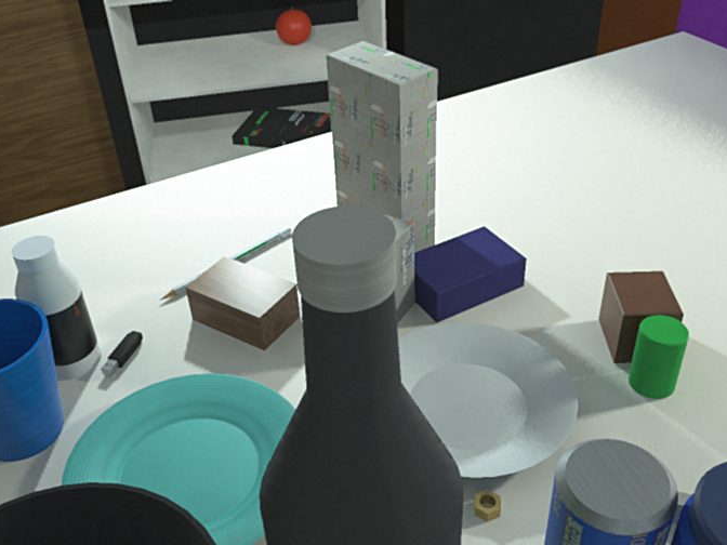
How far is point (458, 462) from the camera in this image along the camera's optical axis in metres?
0.529

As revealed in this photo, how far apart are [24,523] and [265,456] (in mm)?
167

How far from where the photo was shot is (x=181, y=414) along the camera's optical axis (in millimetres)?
580

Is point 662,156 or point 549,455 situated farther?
point 662,156

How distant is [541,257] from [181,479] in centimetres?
36.7

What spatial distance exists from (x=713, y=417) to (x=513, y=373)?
0.138 metres

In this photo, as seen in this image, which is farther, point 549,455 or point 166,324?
point 166,324

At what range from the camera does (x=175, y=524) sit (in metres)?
0.418

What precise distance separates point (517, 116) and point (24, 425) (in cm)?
63.8

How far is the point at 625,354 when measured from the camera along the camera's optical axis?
0.607 m

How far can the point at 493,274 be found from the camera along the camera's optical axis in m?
0.662

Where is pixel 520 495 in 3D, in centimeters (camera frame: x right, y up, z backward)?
(10.0, -14.3, -52.2)

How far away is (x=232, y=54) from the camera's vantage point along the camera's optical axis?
5.952 ft

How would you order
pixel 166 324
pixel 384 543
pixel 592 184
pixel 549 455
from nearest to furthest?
pixel 384 543, pixel 549 455, pixel 166 324, pixel 592 184

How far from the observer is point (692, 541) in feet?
1.154

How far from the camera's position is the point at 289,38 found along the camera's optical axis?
1.803 m

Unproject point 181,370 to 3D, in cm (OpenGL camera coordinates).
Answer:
(-14.1, -7.6, -62.6)
